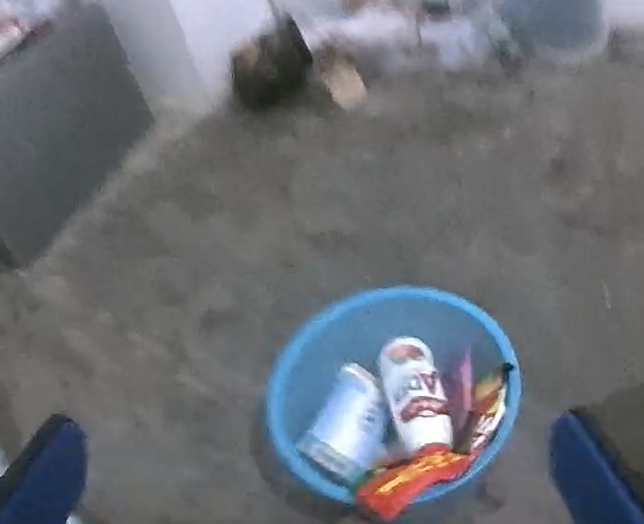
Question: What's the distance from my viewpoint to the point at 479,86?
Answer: 1265 mm

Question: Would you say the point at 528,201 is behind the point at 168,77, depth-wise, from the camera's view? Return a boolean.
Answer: false

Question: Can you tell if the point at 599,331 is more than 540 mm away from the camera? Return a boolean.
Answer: true

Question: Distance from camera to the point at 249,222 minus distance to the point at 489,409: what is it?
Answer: 592 mm

